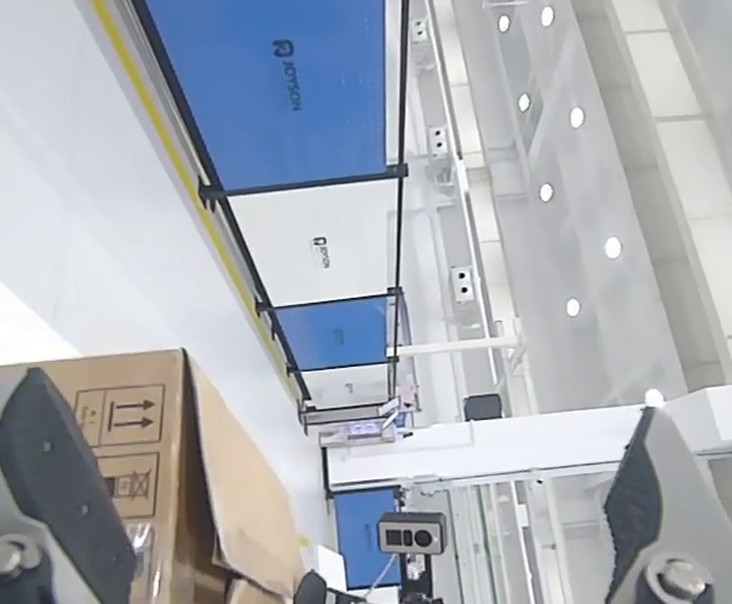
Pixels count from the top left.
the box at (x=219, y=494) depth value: 29.4 centimeters
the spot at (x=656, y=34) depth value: 697.7 centimeters
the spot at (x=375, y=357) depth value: 544.8 centimeters
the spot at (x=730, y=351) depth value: 620.7 centimeters
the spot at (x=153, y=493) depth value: 27.1 centimeters
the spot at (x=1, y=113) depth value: 149.2 centimeters
